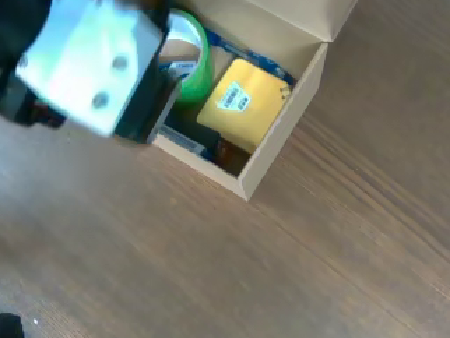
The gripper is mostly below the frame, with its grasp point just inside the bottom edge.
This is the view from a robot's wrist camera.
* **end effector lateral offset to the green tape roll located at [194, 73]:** 48 mm to the left
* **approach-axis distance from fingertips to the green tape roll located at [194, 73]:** 344 mm
